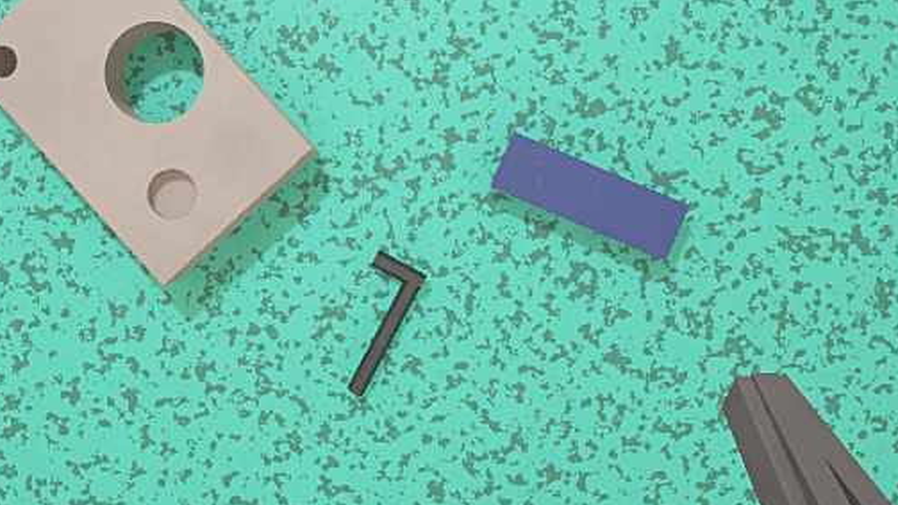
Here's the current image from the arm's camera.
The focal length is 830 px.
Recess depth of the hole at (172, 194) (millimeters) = 5
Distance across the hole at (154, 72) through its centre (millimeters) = 37
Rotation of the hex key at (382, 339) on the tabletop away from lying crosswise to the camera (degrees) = 62
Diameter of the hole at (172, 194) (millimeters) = 18
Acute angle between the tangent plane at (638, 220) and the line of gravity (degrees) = 90
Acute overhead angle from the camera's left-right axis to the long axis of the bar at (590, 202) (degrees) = 23
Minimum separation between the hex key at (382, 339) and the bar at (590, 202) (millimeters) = 40
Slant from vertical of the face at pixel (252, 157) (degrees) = 90
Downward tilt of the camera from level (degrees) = 86
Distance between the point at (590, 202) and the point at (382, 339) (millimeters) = 90
